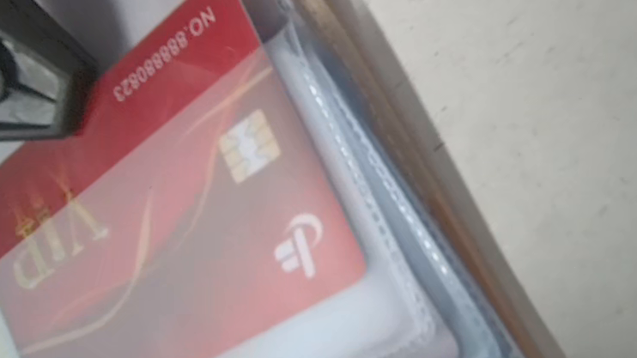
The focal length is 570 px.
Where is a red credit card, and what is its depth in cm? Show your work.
Position in the image: (159, 232)
Endpoints: (89, 106), (216, 355)
Span in the image = √((216 - 89)² + (355 - 106)²) = 280 px
Physical span ≈ 5.0 cm
Distance from the camera = focal length × physical span / span in the image = 570 × 5.0 / 280 = 10.2 cm
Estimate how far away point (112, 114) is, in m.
0.111
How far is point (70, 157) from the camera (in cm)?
11.6
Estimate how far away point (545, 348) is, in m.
0.088
